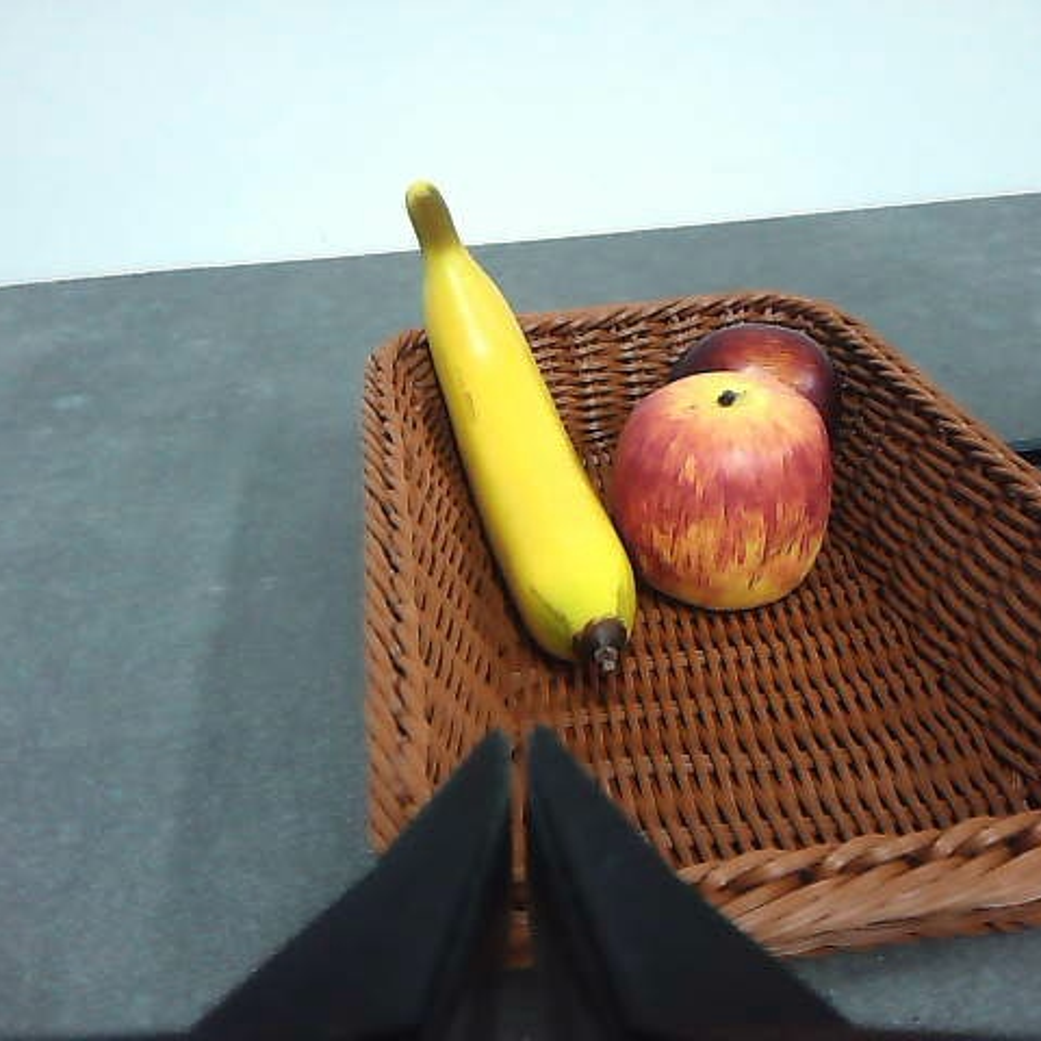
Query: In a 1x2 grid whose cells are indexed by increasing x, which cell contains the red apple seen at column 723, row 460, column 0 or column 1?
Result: column 1
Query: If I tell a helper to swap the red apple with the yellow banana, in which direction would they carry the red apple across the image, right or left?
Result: left
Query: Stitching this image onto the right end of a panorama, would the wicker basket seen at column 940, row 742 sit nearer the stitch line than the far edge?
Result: no
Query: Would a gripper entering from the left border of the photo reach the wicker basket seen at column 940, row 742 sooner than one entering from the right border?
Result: no
